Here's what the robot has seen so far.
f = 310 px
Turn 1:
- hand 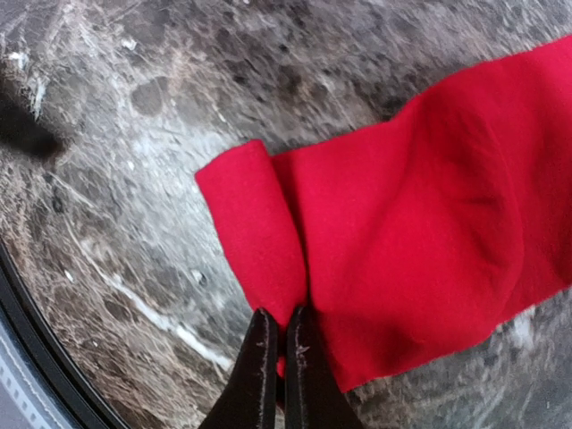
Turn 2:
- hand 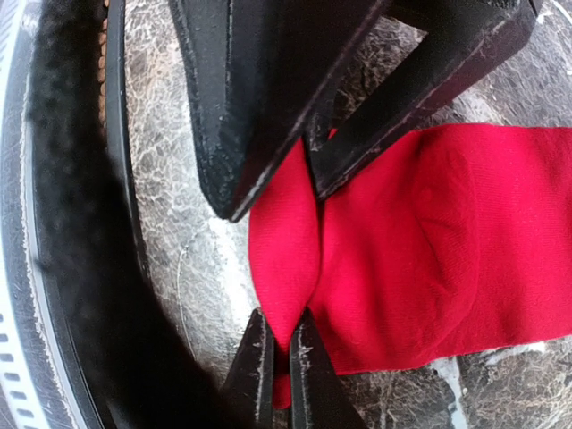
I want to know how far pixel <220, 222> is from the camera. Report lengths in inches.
The depth is 3.9 in.
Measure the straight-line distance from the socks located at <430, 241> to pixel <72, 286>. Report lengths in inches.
Straight line: 5.3 in.
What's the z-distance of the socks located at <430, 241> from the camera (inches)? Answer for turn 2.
Estimated at 3.2 in.
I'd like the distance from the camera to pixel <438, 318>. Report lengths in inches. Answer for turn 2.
It's roughly 3.1 in from the lens.
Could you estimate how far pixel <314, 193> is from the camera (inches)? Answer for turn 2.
It's about 3.3 in away.
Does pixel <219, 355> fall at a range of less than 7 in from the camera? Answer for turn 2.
yes
